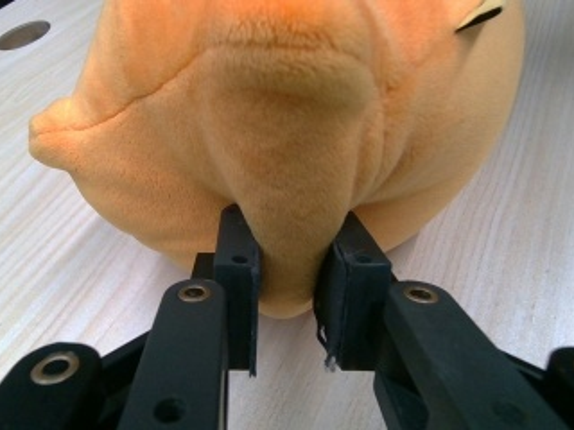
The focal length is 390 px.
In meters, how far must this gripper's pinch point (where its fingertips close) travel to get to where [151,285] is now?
0.068

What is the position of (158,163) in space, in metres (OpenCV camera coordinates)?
(-0.031, -0.012, 0.092)

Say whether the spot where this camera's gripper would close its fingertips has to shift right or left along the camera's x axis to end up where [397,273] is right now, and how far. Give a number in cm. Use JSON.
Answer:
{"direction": "right", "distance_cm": 4.0}

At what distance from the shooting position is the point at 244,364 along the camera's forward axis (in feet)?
0.262

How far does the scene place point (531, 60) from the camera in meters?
0.215

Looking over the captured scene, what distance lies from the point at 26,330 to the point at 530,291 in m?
0.185

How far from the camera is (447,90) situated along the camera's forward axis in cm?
10.0

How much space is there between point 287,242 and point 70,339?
106 millimetres

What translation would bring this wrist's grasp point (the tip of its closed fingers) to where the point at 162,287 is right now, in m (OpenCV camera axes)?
(-0.048, 0.021, 0.036)

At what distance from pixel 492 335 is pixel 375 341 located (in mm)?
70

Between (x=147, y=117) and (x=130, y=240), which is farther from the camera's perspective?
(x=130, y=240)

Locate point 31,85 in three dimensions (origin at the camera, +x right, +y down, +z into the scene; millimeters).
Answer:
(-182, -93, 260)

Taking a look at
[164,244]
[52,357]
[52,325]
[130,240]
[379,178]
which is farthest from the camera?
[130,240]

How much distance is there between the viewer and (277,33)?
70 millimetres

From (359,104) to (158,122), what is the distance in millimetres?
53

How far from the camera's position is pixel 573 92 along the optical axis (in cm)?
19.7

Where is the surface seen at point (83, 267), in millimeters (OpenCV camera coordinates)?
(-87, 23, 159)

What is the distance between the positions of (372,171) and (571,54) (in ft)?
0.651

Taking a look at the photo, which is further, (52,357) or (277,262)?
(277,262)

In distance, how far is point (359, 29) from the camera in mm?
65

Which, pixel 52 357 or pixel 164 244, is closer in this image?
pixel 52 357

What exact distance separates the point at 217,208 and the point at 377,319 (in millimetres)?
46

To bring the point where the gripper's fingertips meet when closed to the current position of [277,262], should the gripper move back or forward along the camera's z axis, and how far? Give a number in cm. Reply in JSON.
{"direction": "back", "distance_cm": 2.5}

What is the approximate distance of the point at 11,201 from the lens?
0.189 m

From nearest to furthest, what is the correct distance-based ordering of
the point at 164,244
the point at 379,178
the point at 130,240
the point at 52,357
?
the point at 52,357 → the point at 379,178 → the point at 164,244 → the point at 130,240

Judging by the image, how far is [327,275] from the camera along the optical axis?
3.42 inches

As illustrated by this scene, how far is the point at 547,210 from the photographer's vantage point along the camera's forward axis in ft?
0.515
